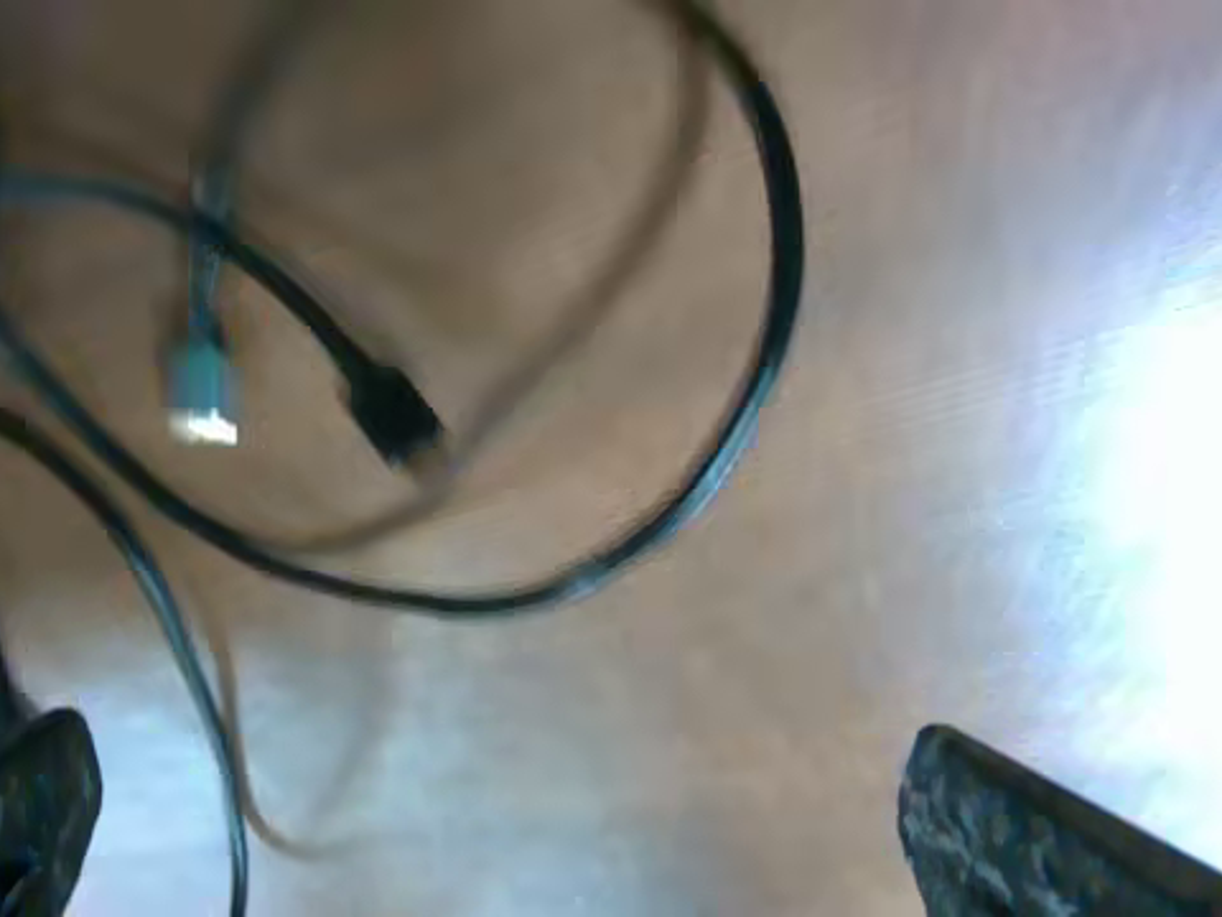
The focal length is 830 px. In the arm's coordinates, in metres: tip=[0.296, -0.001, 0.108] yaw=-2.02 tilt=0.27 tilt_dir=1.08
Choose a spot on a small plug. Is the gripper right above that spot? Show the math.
Small plug: pixel (199, 360)
Where the gripper would land: (642, 401)
Gap right in the image ≈ -0.126 m
Gap up in the image ≈ -0.001 m
Image right, in the arm's axes = (cos(yaw), sin(yaw)) = (cos(-2.02), sin(-2.02)) = (-0.434, -0.901)
Image up, in the arm's axes = (-sin(yaw), cos(yaw)) = (0.901, -0.434)
Move = gap right × image right + gap up × image up = -0.126 × (-0.434, -0.901) + (-0.001) × (0.901, -0.434) = (0.054, 0.114) m
New position = tip + move = (0.296, -0.001) + (0.054, 0.114) = (0.350, 0.113) m
Length of the move = √(0.054² + 0.114²) = 0.126 m
Lined up (within 0.02 m)? 0.126 ≥ 0.02, so no
